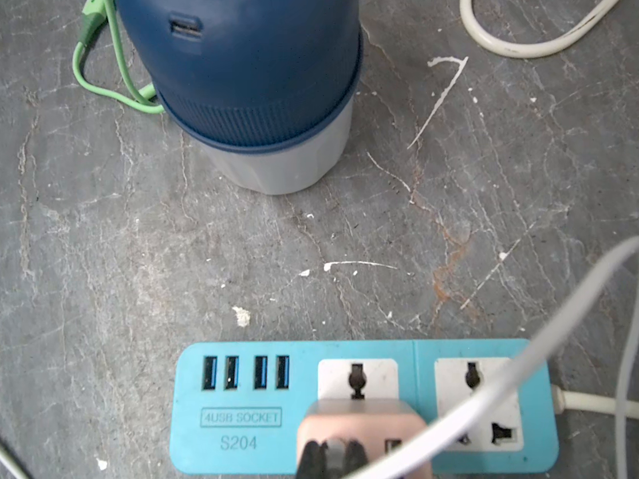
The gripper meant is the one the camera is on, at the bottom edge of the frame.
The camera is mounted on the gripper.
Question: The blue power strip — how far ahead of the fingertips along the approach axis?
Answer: Around 2.2 inches

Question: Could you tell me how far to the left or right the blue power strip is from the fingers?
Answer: Left 1.6 inches

